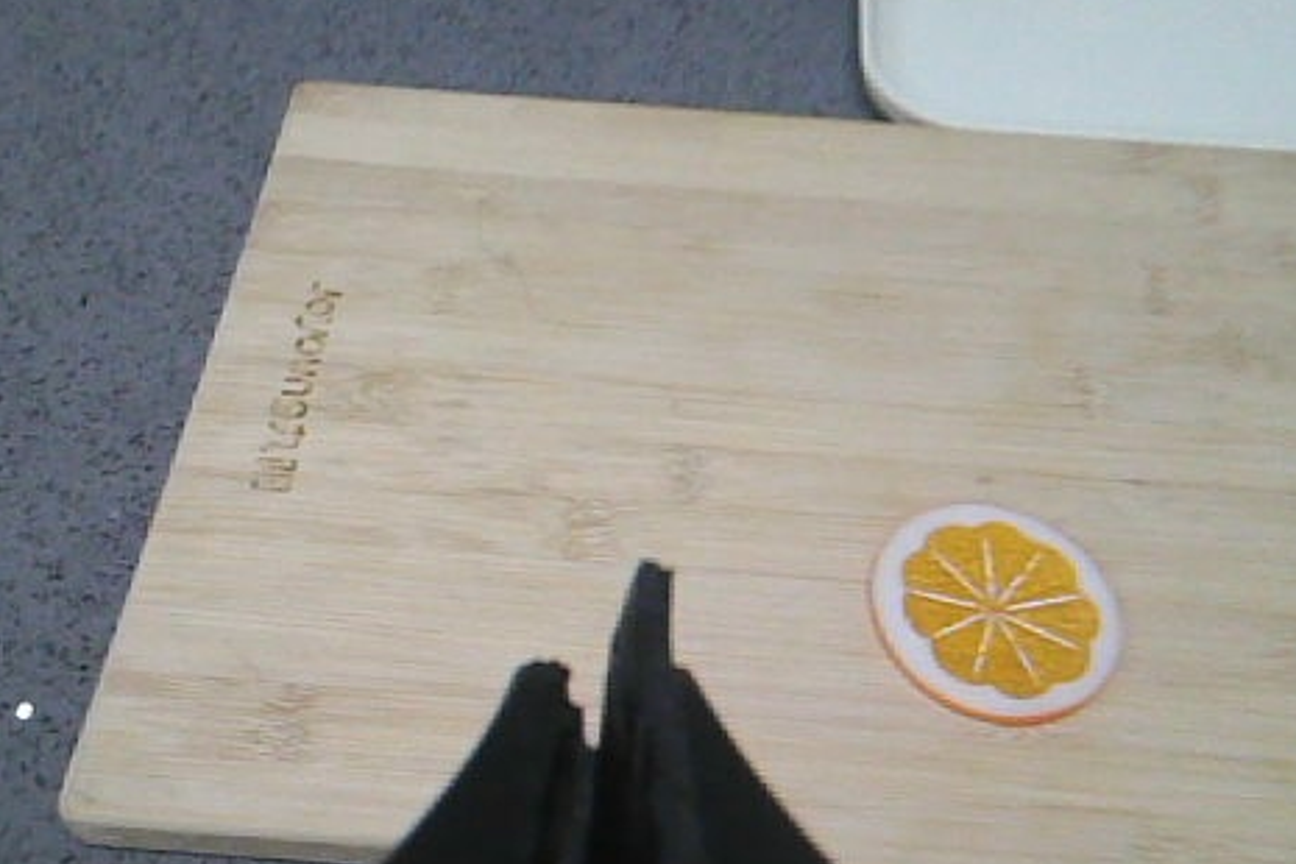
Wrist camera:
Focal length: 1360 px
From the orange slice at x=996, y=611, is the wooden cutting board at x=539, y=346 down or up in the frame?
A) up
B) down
A)

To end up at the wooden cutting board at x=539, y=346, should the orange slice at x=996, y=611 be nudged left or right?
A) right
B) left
B)

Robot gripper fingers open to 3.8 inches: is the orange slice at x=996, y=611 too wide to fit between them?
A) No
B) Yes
A)

